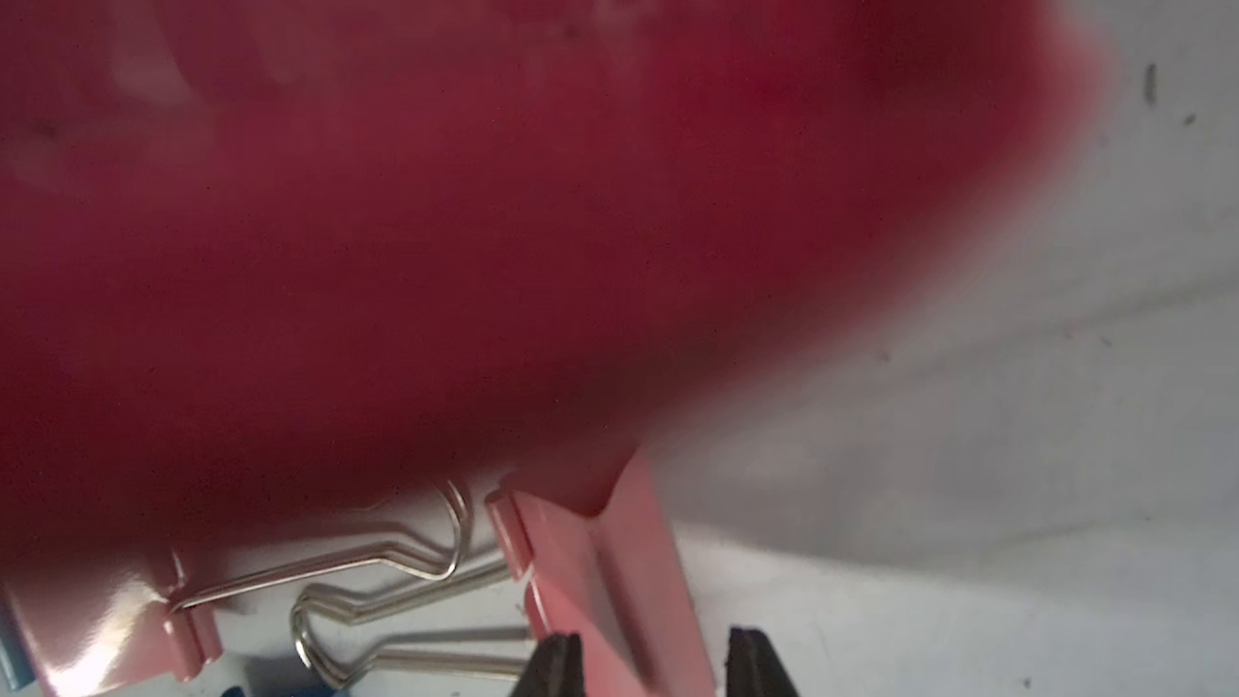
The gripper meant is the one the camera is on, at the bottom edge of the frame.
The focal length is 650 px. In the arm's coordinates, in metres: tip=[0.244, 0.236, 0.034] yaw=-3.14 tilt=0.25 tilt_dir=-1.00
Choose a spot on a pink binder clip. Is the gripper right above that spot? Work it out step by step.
Pink binder clip: at (613, 580)
Spot straight below the gripper: (672, 601)
Error right in the image: about -0.009 m
Error up in the image: about 0.005 m
Image right, in the arm's axes = (cos(yaw), sin(yaw)) = (cos(-3.14), sin(-3.14)) = (-1.000, -0.002)
Image up, in the arm's axes = (-sin(yaw), cos(yaw)) = (0.002, -1.000)
Move = error right * image right + error up * image up = -0.009 * (-1.000, -0.002) + 0.005 * (0.002, -1.000) = (0.009, -0.005) m
Goal = tip + move = (0.244, 0.236) + (0.009, -0.005) = (0.253, 0.231) m
Length of the move = sqrt(0.009^2 + (-0.005)^2) = 0.010 m
Lined up (within 0.02 m)? 0.010 < 0.02, so yes
